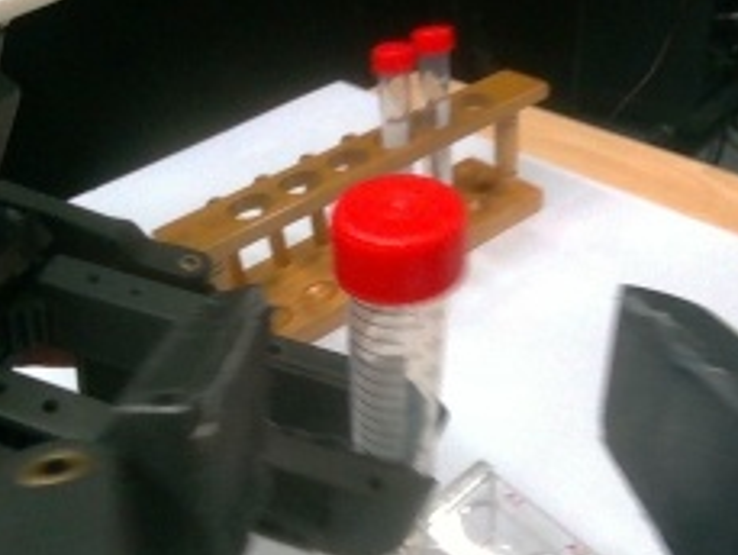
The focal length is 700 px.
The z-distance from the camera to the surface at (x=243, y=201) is 347 mm.
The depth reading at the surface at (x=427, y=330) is 117 mm.
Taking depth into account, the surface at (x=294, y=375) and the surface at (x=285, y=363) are 3 mm apart.
